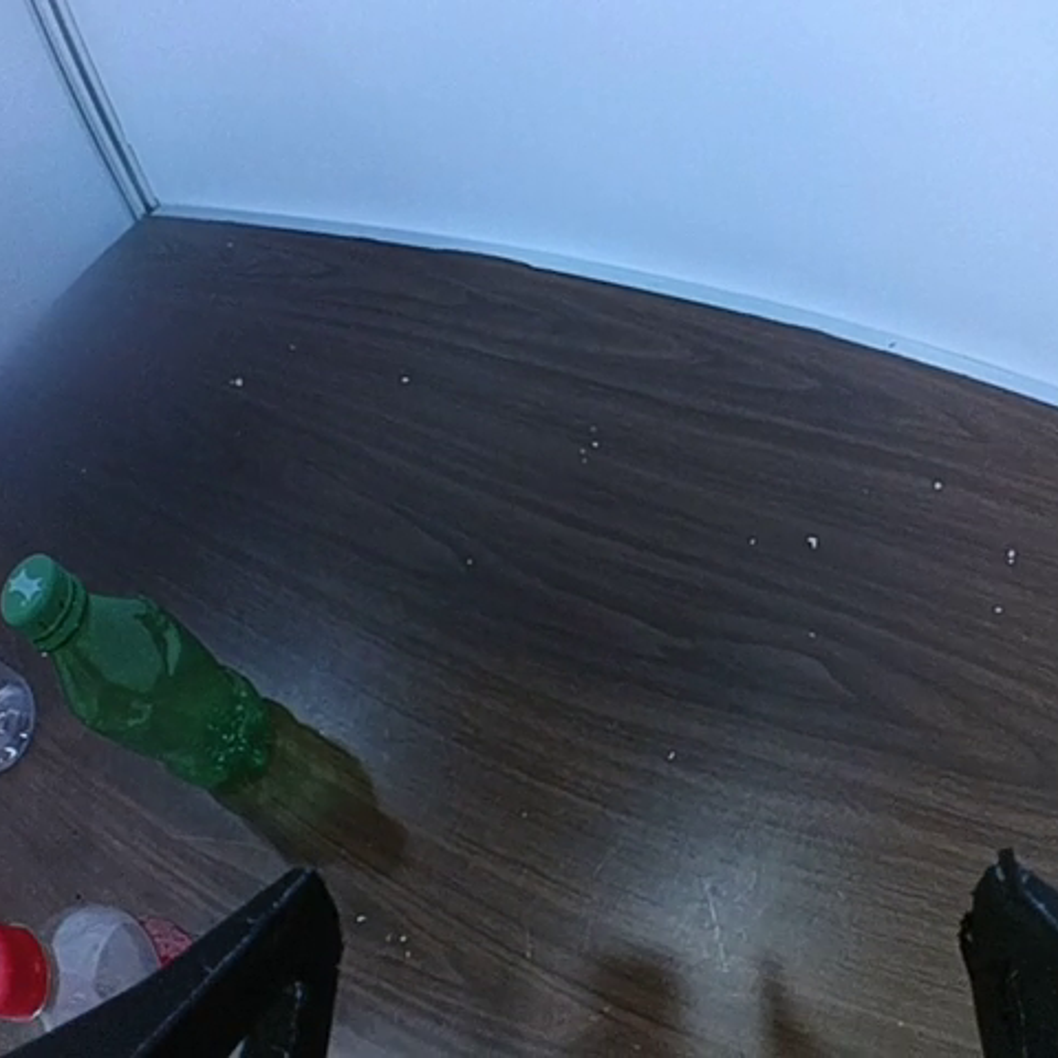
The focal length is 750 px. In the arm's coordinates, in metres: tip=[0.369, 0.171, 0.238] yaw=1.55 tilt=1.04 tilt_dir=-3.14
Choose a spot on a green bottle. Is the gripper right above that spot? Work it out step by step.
Green bottle: at (139, 677)
Spot straight below the gripper: (680, 972)
Offset right in the picture ≈ -0.203 m
Offset up in the picture ≈ 0.085 m
Picture right, in the arm's axes = (cos(yaw), sin(yaw)) = (cos(1.55), sin(1.55)) = (0.021, 1.000)
Picture up, in the arm's axes = (-sin(yaw), cos(yaw)) = (-1.000, 0.021)
Move = offset right · picture right + offset up · picture up = -0.203 · (0.021, 1.000) + 0.085 · (-1.000, 0.021) = (-0.089, -0.201) m
Target = tip + move = (0.369, 0.171) + (-0.089, -0.201) = (0.280, -0.030) m
Length of the move = √((-0.089)² + (-0.201)²) = 0.220 m
Lined up (within 0.02 m)? 0.220 ≥ 0.02, so no
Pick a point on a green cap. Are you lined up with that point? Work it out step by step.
Green cap: at (42, 596)
Spot straight below the gripper: (680, 972)
Offset right in the picture ≈ -0.214 m
Offset up in the picture ≈ 0.090 m
Picture right, in the arm's axes = (cos(yaw), sin(yaw)) = (cos(1.55), sin(1.55)) = (0.021, 1.000)
Picture up, in the arm's axes = (-sin(yaw), cos(yaw)) = (-1.000, 0.021)
Move = offset right · picture right + offset up · picture up = -0.214 · (0.021, 1.000) + 0.090 · (-1.000, 0.021) = (-0.094, -0.212) m
Target = tip + move = (0.369, 0.171) + (-0.094, -0.212) = (0.275, -0.041) m
Length of the move = √((-0.094)² + (-0.212)²) = 0.232 m
Lined up (within 0.02 m)? 0.232 ≥ 0.02, so no
